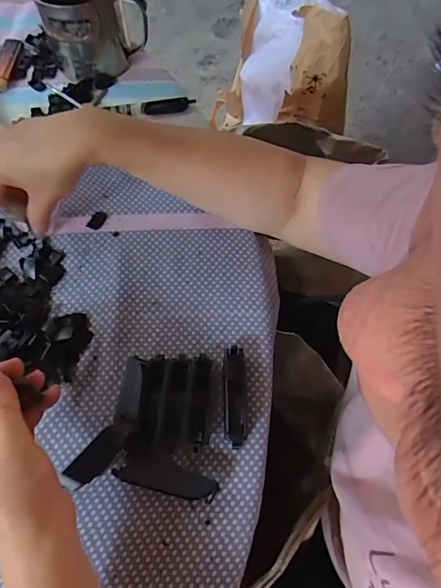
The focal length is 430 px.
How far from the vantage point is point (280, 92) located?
953 mm

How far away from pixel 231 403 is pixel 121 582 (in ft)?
0.452

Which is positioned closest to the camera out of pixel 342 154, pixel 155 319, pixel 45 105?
pixel 155 319

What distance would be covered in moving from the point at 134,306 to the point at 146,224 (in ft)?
0.286

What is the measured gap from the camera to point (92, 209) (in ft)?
1.382

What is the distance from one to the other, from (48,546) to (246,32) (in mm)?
1274

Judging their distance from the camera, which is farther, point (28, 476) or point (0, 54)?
point (0, 54)

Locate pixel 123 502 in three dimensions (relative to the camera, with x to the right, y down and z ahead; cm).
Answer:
(-6.9, 14.9, 31.1)

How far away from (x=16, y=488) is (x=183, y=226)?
260 mm

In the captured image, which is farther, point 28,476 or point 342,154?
point 342,154

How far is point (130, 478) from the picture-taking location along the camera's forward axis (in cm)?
31.0

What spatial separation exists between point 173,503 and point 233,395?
0.285 ft

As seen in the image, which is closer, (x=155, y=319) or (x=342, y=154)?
(x=155, y=319)

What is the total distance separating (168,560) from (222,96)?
1147mm

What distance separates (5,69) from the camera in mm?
498

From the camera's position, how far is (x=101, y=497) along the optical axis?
0.313m

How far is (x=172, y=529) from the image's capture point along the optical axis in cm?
30.3

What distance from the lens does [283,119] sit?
100.4 centimetres

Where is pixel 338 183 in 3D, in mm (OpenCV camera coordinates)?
(101, -94, 368)

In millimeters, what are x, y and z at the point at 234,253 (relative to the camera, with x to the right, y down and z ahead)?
(13, -37, 402)

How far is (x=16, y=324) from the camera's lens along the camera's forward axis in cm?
35.7

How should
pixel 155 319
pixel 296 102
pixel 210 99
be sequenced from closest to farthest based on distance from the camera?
pixel 155 319
pixel 296 102
pixel 210 99

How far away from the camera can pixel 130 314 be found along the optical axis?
37.0cm
